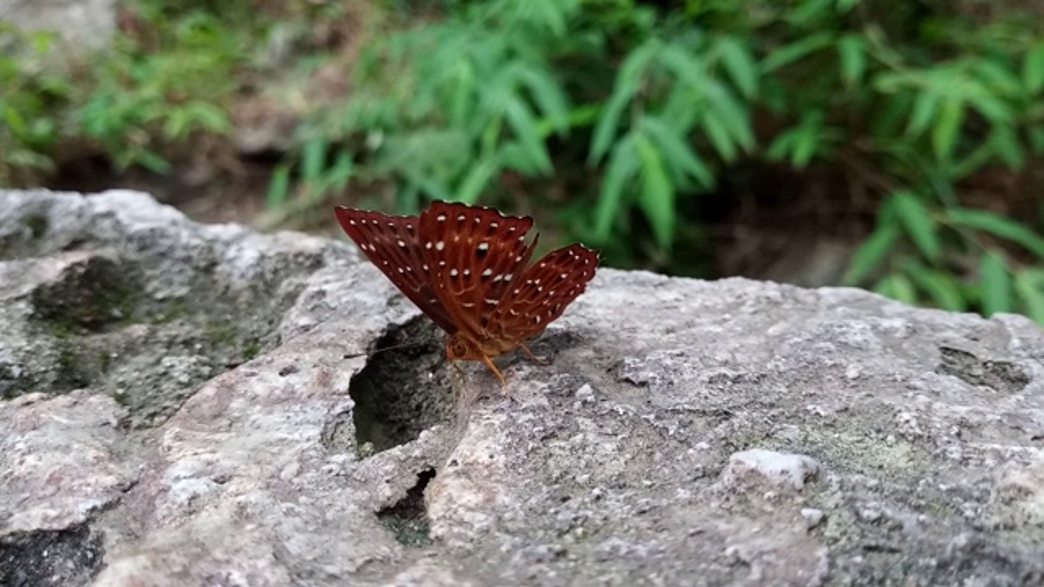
true distance the rock at (770, 468) to the butterfly at (472, 274):
6 cm
measured depth of the rock at (770, 468):
21 cm
